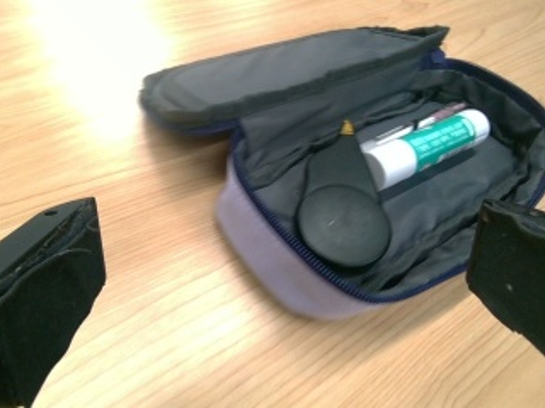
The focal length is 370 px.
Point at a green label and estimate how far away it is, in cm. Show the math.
Position in the image: (433, 141)
Opposite edges: (433, 124), (448, 155)
Size in the image = sqrt((448 - 433)**2 + (155 - 124)**2) = 34 px
True size ~ 2.1 cm
Depth = focal length * true size / size in the image = 370 * 2.1 / 34 = 22.9 cm
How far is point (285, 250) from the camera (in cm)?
16.3
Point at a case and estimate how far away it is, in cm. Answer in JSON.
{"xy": [278, 92], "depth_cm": 21.3}
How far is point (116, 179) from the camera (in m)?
0.22
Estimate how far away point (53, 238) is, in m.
0.07
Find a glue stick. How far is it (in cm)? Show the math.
Position in the image: (401, 157)
Opposite edges: (423, 130), (435, 162)
Size in the image = sqrt((435 - 423)**2 + (162 - 130)**2) = 34 px
True size ~ 2.1 cm
Depth = focal length * true size / size in the image = 370 * 2.1 / 34 = 22.9 cm
